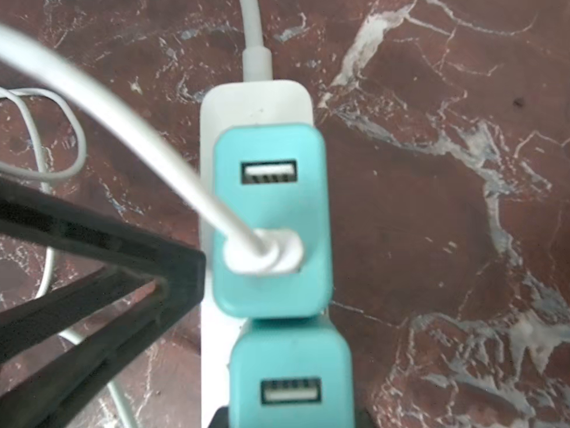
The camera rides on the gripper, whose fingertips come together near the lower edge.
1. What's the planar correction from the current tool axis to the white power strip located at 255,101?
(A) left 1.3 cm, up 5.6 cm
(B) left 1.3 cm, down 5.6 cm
A
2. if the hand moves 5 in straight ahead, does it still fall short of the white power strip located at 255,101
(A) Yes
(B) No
B
